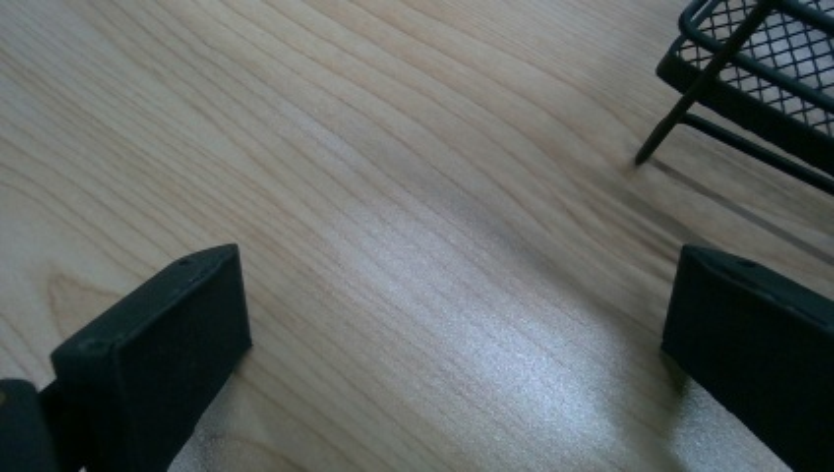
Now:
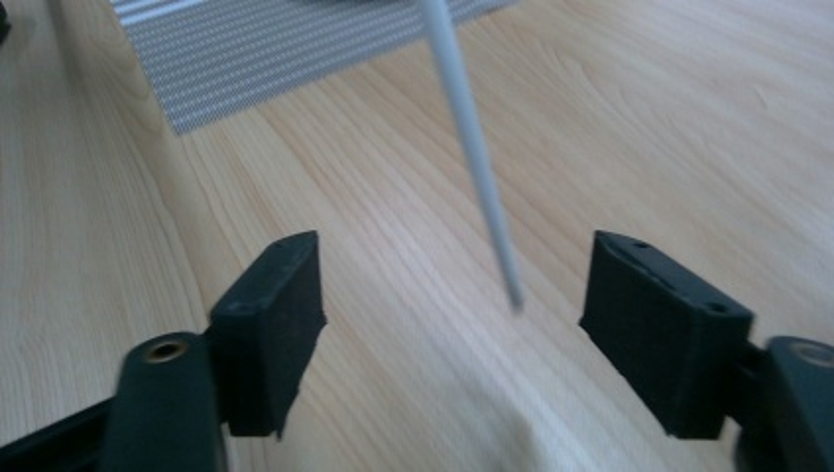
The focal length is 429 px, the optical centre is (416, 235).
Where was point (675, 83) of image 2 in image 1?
out of view
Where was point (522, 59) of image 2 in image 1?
out of view
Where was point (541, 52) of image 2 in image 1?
out of view
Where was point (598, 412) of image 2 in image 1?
[376, 117]
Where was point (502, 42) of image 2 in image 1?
out of view
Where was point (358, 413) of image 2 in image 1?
[87, 182]
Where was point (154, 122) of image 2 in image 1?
out of view
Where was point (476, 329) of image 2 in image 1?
[234, 72]
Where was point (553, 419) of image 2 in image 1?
[325, 135]
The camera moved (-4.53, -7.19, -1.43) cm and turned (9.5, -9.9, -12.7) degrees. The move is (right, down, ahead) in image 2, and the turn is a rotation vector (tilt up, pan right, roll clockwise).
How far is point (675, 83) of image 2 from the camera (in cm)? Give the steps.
In image 1: out of view, so can't triangulate
Estimated depth ~ 24.7 cm
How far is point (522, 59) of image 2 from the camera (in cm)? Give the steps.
In image 1: out of view, so can't triangulate
Estimated depth ~ 26.6 cm
